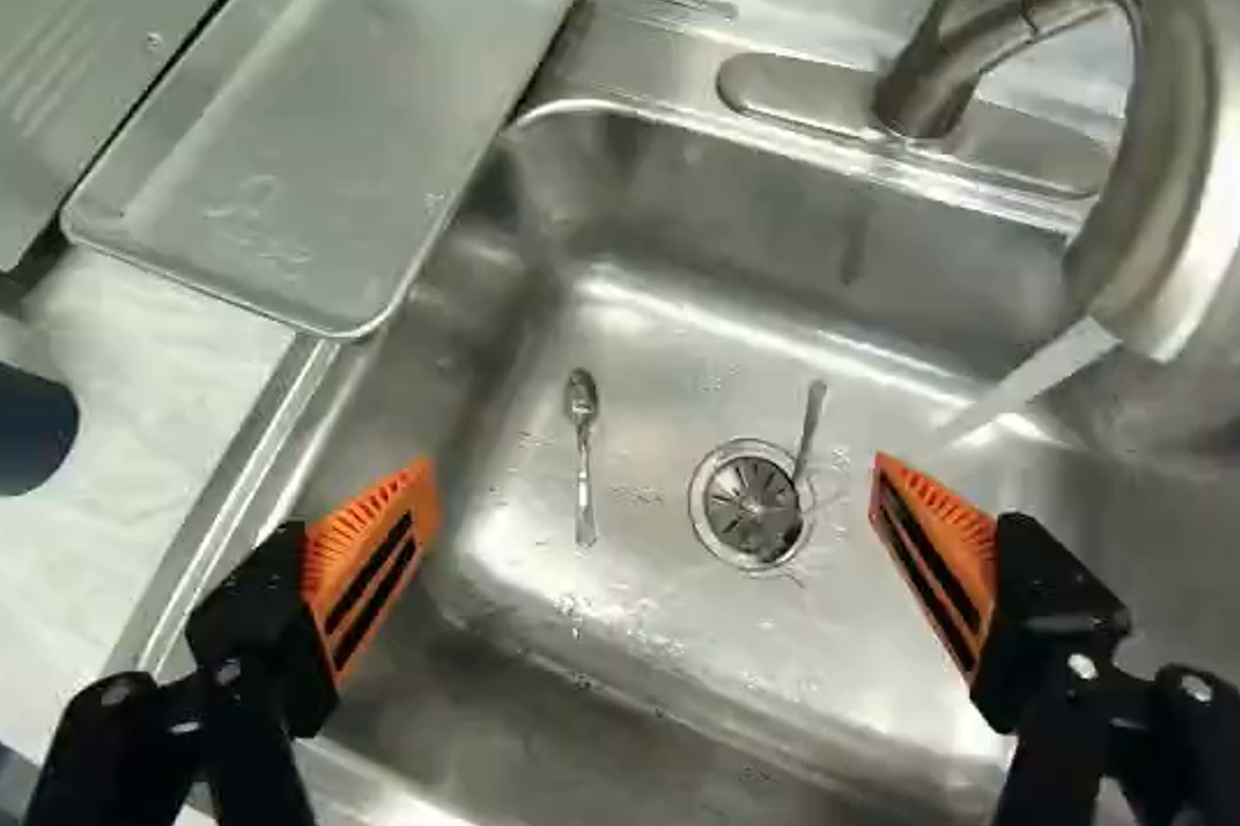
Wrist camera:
Find the true width of the drain at <749, 506>. Give it in cm.
Roughly 10.2 cm

Which is at less depth: the curved faucet at <1227, 114> or the metal tray at <331, 114>?
The curved faucet

Report the depth value at the drain at <749, 506>. Give it in cm.
Roughly 50.7 cm

Checking: how far is the small spoon at <585, 437> from my camera right now, in cm?
Roughly 52.1 cm

What is the depth value of the sink at <652, 324>, in cm?
Roughly 54.4 cm

